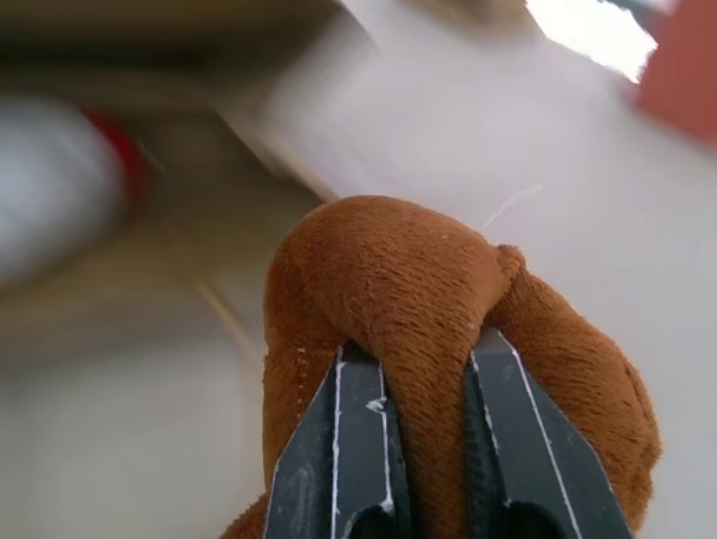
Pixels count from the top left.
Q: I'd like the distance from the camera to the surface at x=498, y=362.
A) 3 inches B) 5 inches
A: A
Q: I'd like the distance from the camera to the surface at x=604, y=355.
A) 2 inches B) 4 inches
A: B
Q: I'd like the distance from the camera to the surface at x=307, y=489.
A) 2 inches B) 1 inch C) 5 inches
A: A
